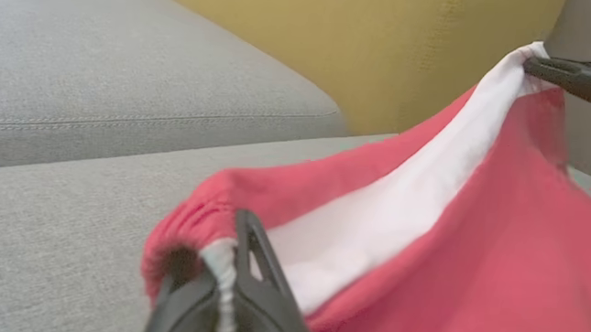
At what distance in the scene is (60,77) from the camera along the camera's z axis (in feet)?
1.45

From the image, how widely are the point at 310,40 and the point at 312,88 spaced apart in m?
0.15

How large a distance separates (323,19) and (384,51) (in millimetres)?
140

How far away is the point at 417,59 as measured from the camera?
680mm

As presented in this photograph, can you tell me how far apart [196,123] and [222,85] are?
80 mm

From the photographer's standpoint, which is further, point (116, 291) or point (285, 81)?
point (285, 81)

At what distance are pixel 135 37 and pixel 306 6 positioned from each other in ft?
1.10

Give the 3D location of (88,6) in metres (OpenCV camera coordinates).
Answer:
(-0.338, -0.264, 0.703)

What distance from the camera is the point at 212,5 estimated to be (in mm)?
1040

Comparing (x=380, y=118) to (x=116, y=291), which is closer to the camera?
(x=116, y=291)

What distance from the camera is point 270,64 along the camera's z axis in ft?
2.42

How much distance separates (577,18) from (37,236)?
34.81 inches

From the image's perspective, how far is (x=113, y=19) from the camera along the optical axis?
660 mm

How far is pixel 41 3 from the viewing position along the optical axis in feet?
2.14

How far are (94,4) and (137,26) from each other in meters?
0.14

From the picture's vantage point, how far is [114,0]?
2.659 ft

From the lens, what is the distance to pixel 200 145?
20.26 inches

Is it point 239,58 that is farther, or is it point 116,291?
point 239,58

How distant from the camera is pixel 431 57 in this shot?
67.7 cm

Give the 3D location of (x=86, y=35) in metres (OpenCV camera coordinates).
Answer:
(-0.272, -0.173, 0.559)

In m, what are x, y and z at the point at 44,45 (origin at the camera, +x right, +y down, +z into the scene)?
(-0.294, -0.144, 0.493)
